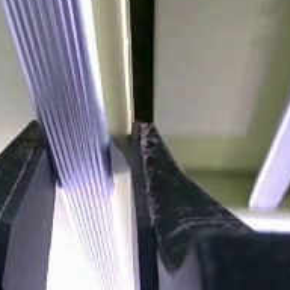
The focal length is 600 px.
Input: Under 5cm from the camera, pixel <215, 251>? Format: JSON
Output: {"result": true}
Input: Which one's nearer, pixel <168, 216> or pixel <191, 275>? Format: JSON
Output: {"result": "pixel <191, 275>"}
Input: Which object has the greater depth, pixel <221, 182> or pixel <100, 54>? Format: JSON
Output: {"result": "pixel <221, 182>"}
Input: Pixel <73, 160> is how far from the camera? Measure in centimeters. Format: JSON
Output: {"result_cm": 13.9}
